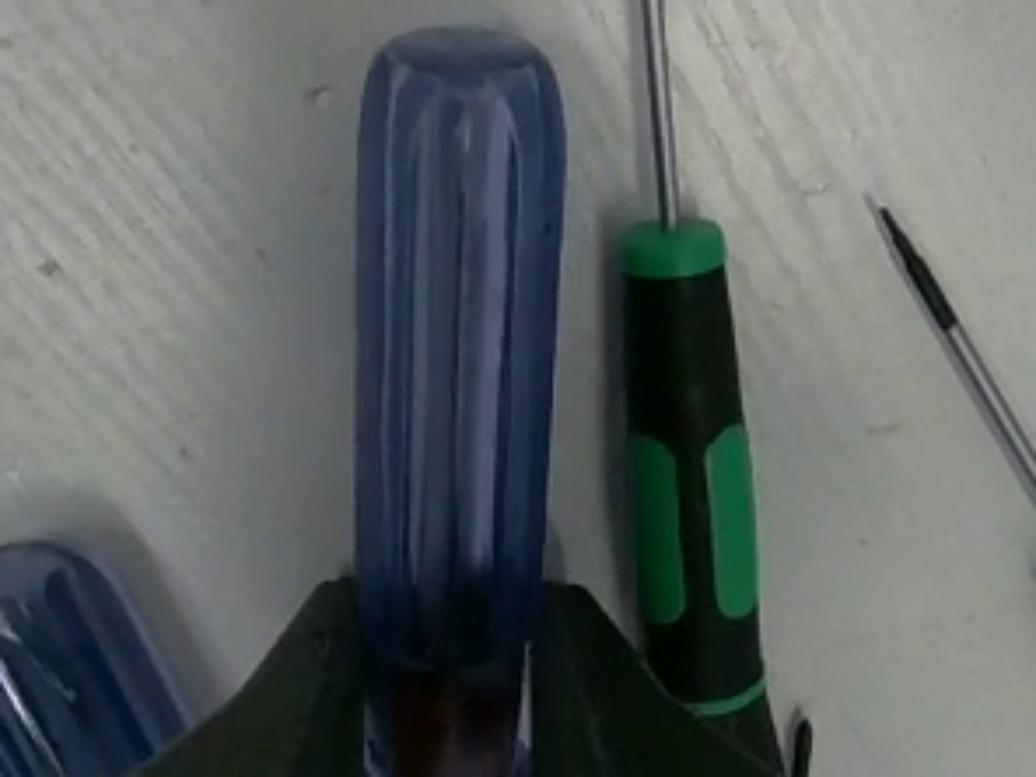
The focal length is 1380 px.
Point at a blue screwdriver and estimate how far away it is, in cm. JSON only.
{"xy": [460, 159], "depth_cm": 11.4}
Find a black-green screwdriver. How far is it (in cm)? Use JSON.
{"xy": [687, 397], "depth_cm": 13.2}
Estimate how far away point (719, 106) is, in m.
0.129
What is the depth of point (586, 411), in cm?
14.1
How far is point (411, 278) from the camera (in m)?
0.120
